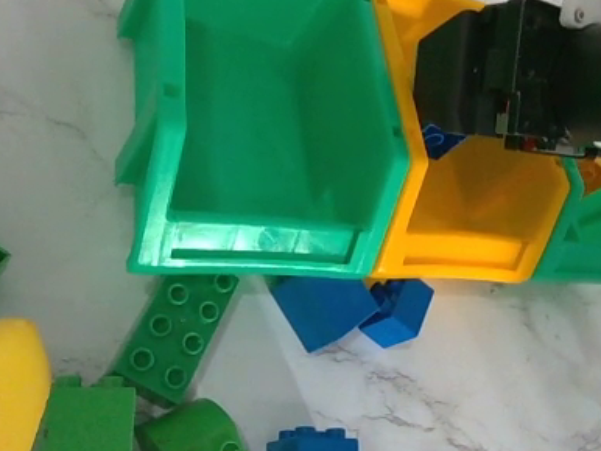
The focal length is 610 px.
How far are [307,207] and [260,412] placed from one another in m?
0.111

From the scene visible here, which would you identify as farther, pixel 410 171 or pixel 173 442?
pixel 410 171

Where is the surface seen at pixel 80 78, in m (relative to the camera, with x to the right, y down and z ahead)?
(-0.113, -0.076, 0.317)

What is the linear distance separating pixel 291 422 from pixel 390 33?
208 millimetres

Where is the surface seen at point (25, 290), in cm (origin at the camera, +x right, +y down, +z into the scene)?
(-11.6, 2.7, 27.1)

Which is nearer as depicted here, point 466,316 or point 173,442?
point 173,442

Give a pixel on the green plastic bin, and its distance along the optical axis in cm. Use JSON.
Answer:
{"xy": [162, 108], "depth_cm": 23.7}

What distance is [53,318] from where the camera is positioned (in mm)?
273

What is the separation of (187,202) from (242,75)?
95 mm

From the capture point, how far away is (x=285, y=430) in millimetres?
304

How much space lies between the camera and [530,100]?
257 mm

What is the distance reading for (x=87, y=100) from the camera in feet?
1.032

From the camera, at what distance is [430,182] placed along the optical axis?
1.334 feet

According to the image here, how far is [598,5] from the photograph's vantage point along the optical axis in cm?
25.8

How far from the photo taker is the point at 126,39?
1.109ft

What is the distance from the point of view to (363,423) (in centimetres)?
32.6

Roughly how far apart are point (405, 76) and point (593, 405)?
26.8 centimetres

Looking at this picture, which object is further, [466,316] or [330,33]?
[466,316]
